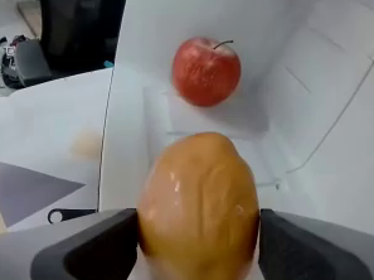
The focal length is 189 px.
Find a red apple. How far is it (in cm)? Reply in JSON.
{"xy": [208, 72], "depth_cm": 19.4}
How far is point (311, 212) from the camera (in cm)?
17.8
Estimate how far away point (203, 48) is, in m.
0.20
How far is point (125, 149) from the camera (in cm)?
16.1
